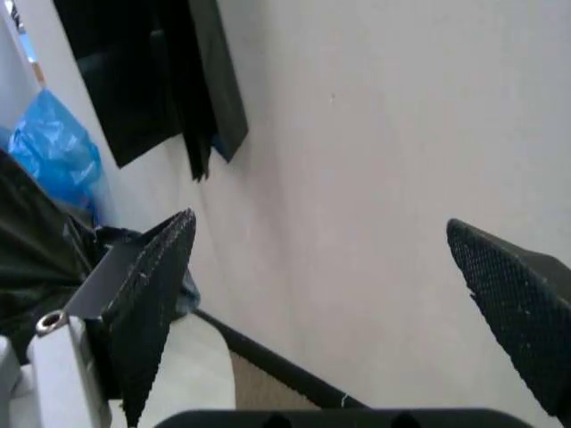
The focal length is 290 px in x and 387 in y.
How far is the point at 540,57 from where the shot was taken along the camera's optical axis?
212 mm

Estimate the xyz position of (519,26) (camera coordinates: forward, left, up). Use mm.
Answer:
(211, -176, 107)

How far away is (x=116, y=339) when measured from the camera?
0.228 feet

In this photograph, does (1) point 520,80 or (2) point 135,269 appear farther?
(1) point 520,80

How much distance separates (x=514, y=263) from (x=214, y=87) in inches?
11.56

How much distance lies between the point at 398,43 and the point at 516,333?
0.230 metres

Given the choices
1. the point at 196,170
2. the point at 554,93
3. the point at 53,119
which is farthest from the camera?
the point at 53,119

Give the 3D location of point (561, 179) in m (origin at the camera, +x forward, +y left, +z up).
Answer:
(0.231, -0.227, 0.023)

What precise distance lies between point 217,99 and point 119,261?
255 millimetres

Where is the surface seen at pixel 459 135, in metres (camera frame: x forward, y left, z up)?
(0.261, -0.161, 0.056)

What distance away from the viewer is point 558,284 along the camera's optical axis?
2.95 inches

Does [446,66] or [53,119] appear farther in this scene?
[53,119]

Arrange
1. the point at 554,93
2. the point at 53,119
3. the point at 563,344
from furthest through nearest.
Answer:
the point at 53,119, the point at 554,93, the point at 563,344

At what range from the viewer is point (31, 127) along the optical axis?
668 mm

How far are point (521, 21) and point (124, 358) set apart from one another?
0.290m

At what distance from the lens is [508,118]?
0.772 feet

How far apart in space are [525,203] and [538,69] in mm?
86

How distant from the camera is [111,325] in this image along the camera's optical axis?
6.8 centimetres

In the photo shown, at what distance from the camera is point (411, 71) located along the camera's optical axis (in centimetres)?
26.2

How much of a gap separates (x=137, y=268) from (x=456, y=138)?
27.8 centimetres

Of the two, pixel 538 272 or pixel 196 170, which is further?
pixel 196 170

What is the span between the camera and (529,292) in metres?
0.079

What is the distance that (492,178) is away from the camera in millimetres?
258
